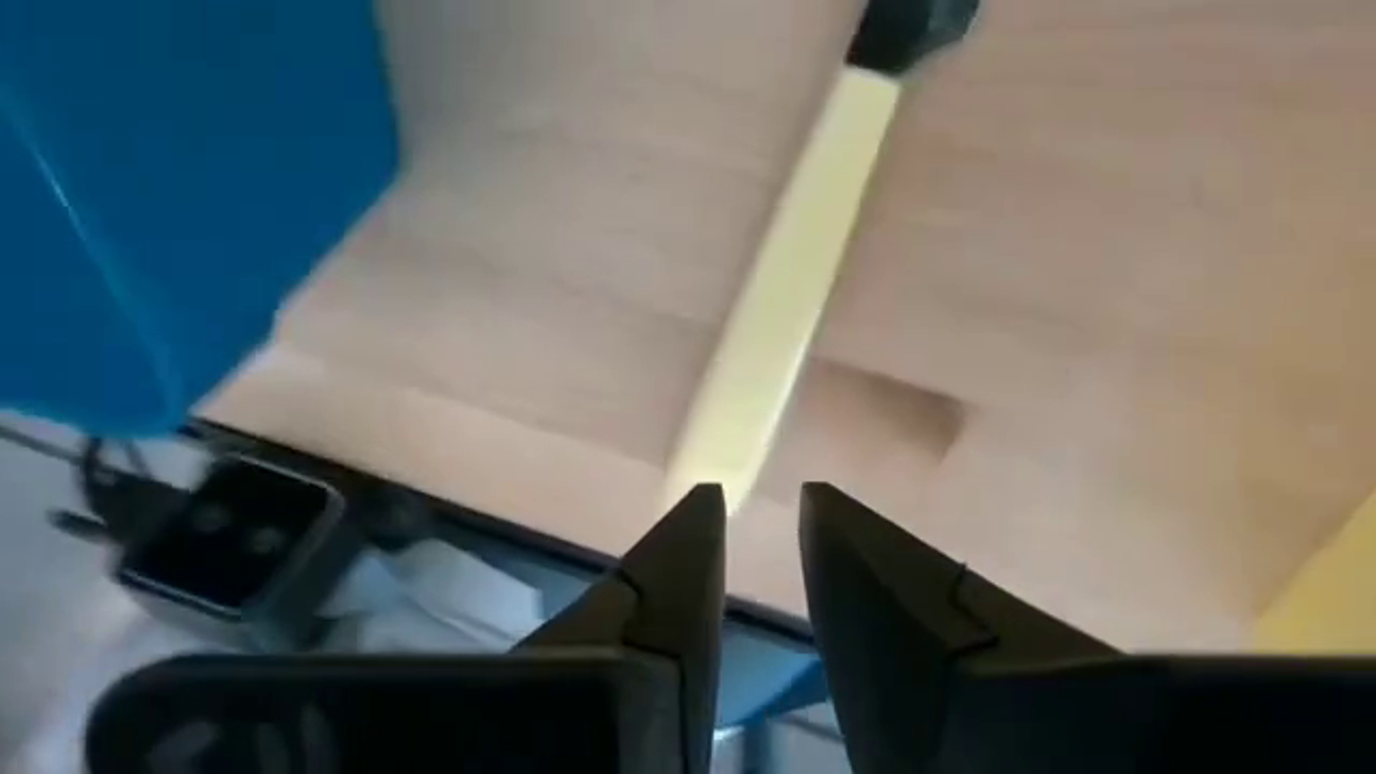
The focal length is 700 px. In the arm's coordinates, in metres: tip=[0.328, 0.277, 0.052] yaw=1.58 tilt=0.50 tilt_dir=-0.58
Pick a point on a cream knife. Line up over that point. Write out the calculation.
Cream knife: pixel (779, 302)
Going straight down, the gripper lands at: (797, 375)
Offset right in the image ≈ -0.005 m
Offset up in the image ≈ 0.016 m
Image right, in the arm's axes = (cos(yaw), sin(yaw)) = (cos(1.58), sin(1.58)) = (-0.009, 1.000)
Image up, in the arm's axes = (-sin(yaw), cos(yaw)) = (-1.000, -0.009)
Move = offset right · image right + offset up · image up = -0.005 · (-0.009, 1.000) + 0.016 · (-1.000, -0.009) = (-0.016, -0.005) m
Target = tip + move = (0.328, 0.277) + (-0.016, -0.005) = (0.312, 0.272) m
Length of the move = √((-0.016)² + (-0.005)²) = 0.017 m
Lined up to begin with (within 0.02 m)? 0.017 < 0.02, so yes
